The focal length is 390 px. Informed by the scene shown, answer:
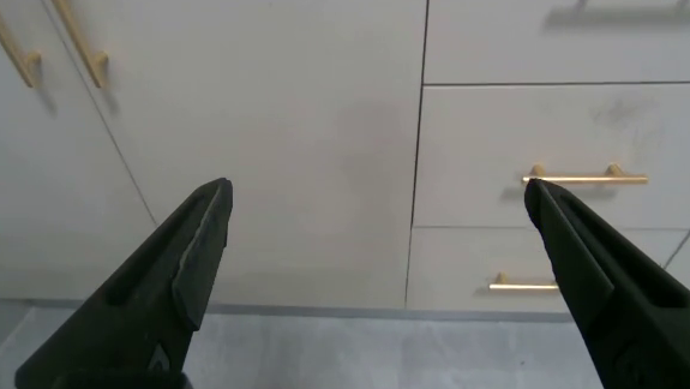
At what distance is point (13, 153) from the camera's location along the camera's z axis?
1.751 ft

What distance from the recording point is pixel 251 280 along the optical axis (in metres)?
0.667

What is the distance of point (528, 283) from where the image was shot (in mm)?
611

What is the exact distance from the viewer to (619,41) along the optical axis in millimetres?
376

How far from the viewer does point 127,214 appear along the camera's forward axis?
595 mm

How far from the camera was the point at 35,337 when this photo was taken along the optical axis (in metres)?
0.827

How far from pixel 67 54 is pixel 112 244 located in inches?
12.73

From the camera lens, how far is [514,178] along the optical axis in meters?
0.483

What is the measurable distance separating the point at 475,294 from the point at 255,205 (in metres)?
0.376

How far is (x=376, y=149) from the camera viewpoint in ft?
1.542

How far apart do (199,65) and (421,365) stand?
1.946 ft

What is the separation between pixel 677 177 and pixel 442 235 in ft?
0.964

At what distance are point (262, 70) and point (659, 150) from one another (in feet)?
1.520

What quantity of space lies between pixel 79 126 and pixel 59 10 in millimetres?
154

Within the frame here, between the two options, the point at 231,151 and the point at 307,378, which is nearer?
the point at 231,151

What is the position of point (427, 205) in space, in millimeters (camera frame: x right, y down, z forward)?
(110, 15, 517)

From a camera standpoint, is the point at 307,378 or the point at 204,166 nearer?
the point at 204,166

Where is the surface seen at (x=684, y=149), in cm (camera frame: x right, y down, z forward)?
(39.6, -5.2, 44.8)

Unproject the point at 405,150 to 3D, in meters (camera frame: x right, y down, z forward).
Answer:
(0.072, -0.052, 0.468)

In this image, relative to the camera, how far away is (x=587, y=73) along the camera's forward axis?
0.397m
